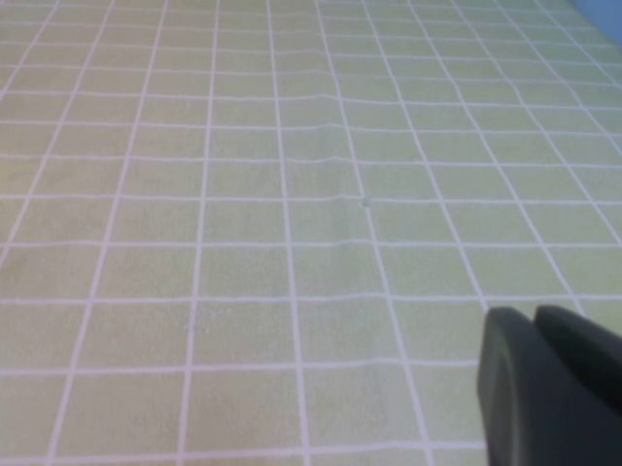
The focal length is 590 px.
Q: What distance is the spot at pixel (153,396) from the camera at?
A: Close to 281 millimetres.
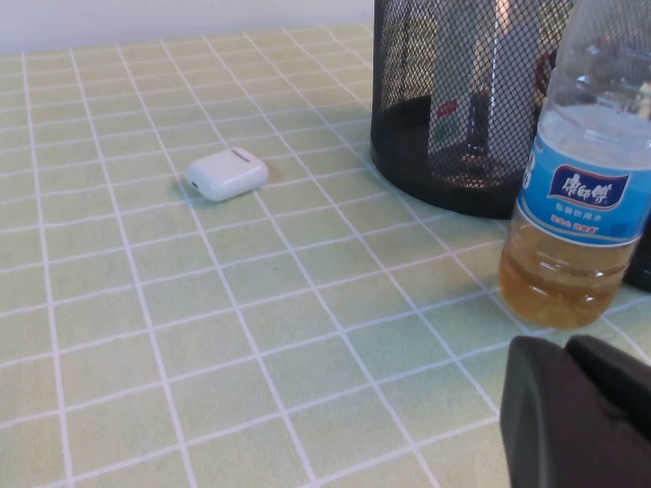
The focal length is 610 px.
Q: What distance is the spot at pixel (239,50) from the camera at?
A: Close to 690 millimetres.
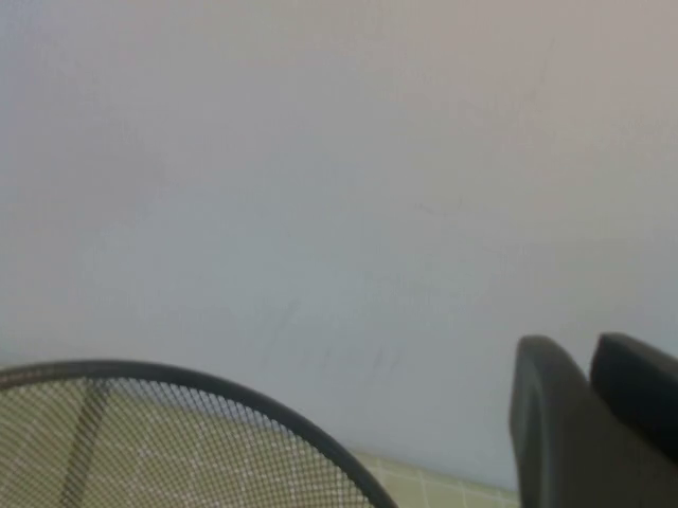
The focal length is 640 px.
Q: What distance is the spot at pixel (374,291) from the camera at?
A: Close to 516 millimetres.
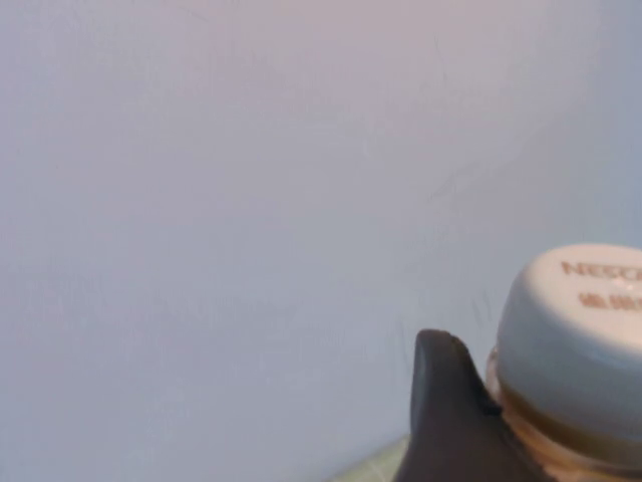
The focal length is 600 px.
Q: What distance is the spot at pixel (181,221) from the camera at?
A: Close to 518 millimetres.
